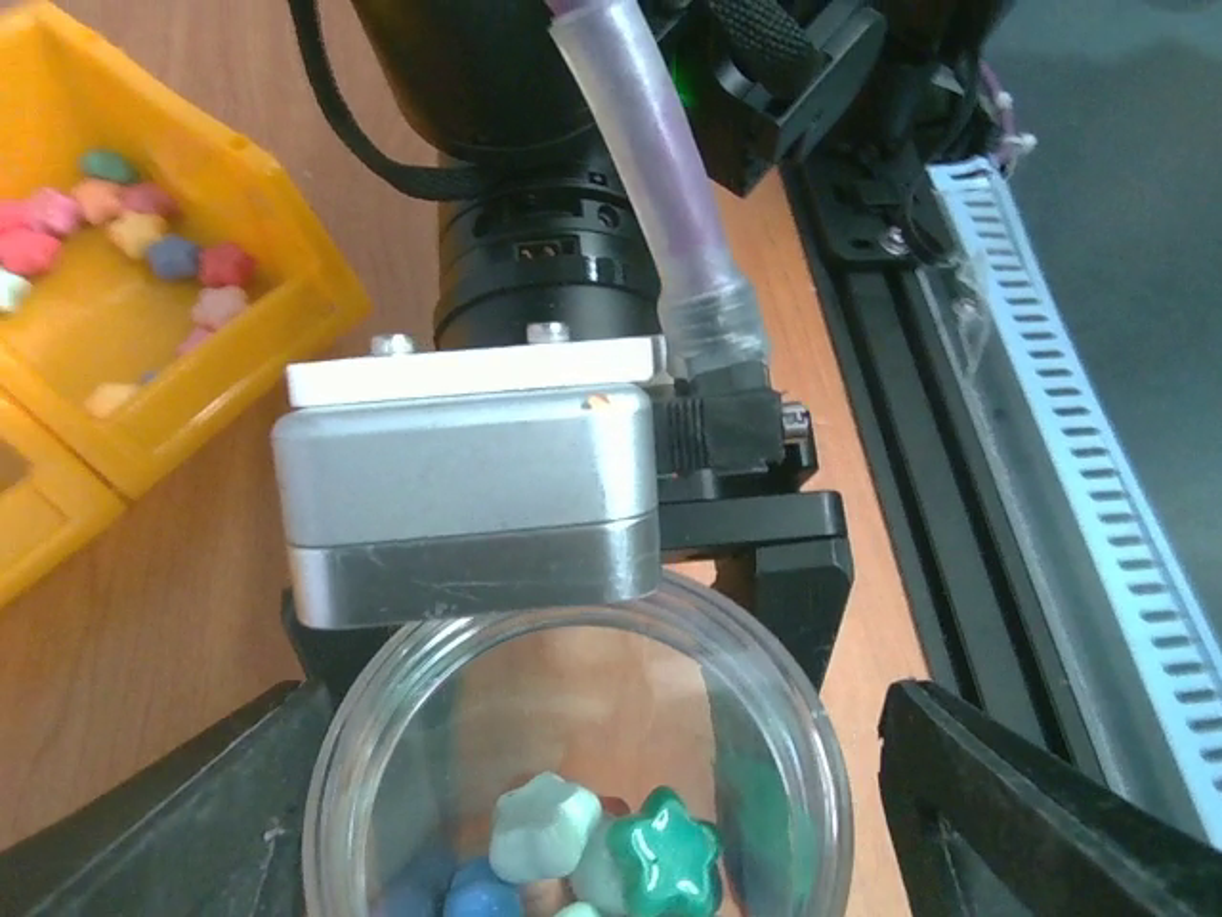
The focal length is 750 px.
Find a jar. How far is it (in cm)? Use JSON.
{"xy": [669, 688], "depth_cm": 11.5}
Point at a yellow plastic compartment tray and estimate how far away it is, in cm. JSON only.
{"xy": [100, 323], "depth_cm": 32.9}
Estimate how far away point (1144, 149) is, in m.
0.45
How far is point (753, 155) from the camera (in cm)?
19.7
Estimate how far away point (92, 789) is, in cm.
25.0
